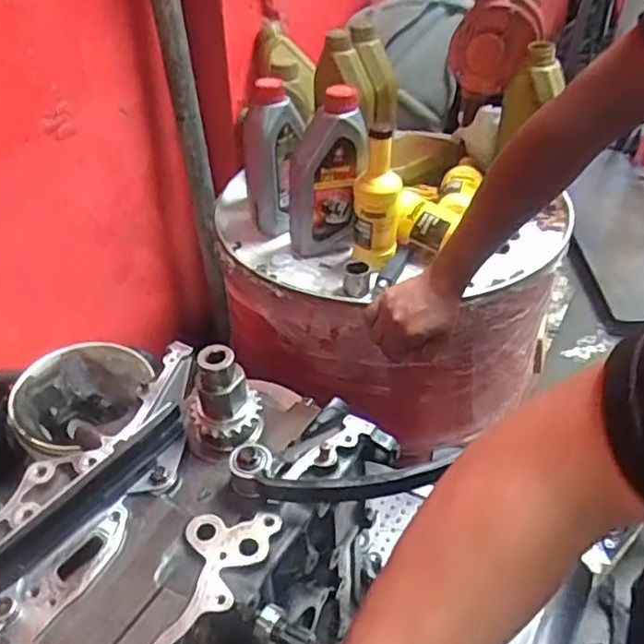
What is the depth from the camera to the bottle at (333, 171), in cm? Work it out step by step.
Opposite edges: (343, 83), (310, 257)
True span parallel to the image plane ~ 25.4 cm
Span in pixels = sqrt((343 - 310)**2 + (257 - 83)**2) = 177 px
Focal length ~ 630 px
Depth = focal length * true span / span in pixels = 630 * 25.4 / 177 = 90.4 cm
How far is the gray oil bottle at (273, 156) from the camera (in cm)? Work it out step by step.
Opposite edges: (282, 80), (258, 230)
True span parallel to the image plane ~ 23.1 cm
Span in pixels = sqrt((282 - 258)**2 + (230 - 80)**2) = 152 px
Depth = focal length * true span / span in pixels = 630 * 23.1 / 152 = 95.7 cm
